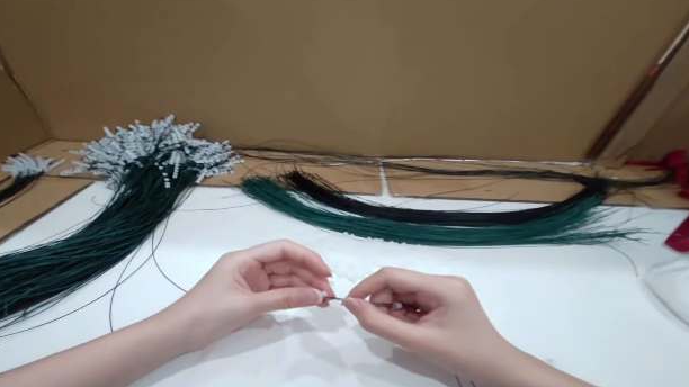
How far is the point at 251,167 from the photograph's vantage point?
0.56m

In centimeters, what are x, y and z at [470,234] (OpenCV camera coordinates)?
(14.9, 6.6, 43.4)

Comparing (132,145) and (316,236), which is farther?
(132,145)

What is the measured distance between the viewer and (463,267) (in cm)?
36.6

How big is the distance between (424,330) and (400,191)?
1.163 feet

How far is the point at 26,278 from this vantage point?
0.861 feet

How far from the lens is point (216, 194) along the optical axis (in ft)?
1.63

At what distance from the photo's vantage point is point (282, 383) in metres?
0.21

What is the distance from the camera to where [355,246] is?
0.39 meters

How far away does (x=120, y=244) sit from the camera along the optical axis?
0.35m

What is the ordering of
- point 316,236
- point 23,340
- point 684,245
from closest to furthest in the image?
1. point 23,340
2. point 316,236
3. point 684,245

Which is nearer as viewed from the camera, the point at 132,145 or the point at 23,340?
the point at 23,340

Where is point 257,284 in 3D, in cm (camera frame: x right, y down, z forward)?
(-6.5, 9.0, 25.1)

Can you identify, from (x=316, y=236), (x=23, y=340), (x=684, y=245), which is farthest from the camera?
(x=684, y=245)

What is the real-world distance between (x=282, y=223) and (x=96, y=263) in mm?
204

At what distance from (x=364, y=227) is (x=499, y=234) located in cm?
15.9

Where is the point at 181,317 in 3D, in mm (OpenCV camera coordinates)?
(-103, 103, 199)

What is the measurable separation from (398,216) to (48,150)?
0.62 m

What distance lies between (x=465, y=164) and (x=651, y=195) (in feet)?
0.84

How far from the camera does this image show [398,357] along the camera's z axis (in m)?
0.25

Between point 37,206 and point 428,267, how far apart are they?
0.49 metres

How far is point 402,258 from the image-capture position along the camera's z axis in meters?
0.38
